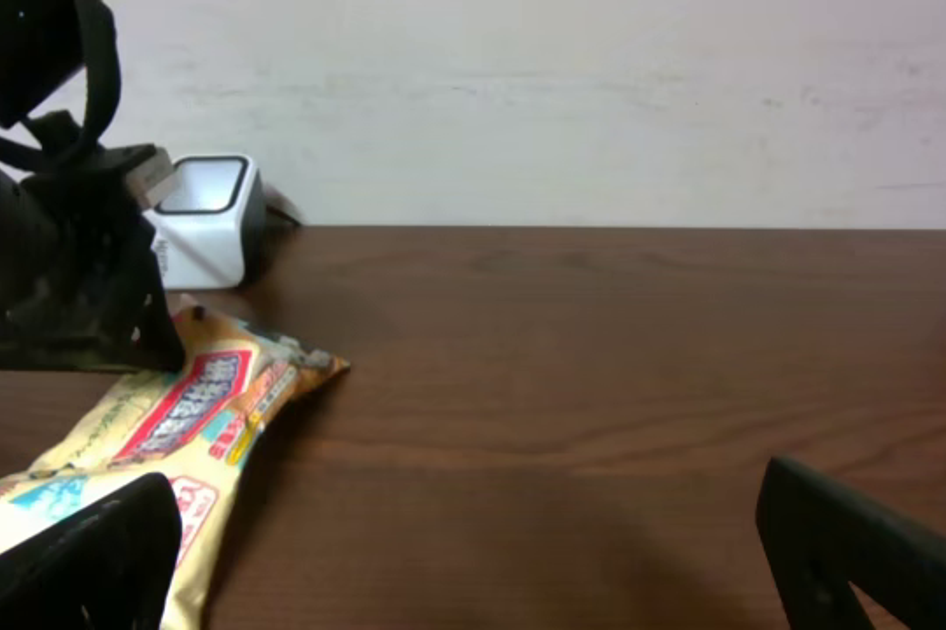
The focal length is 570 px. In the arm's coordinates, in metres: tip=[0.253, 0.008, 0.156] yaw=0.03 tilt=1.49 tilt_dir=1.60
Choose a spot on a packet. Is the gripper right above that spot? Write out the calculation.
Packet: pixel (176, 426)
Where the gripper would land: below the picture
Error right in the picture ≈ -0.149 m
Error up in the picture ≈ 0.160 m
Picture right, in the arm's axes = (cos(yaw), sin(yaw)) = (cos(0.03), sin(0.03)) = (1.000, 0.030)
Picture up, in the arm's axes = (-sin(yaw), cos(yaw)) = (-0.030, 1.000)
Move = error right × picture right + error up × picture up = -0.149 × (1.000, 0.030) + 0.160 × (-0.030, 1.000) = (-0.154, 0.156) m
Goal = tip + move = (0.253, 0.008) + (-0.154, 0.156) = (0.099, 0.164) m
Length of the move = √((-0.154)² + 0.156²) = 0.219 m
Lined up (within 0.02 m)? 0.219 ≥ 0.02, so no
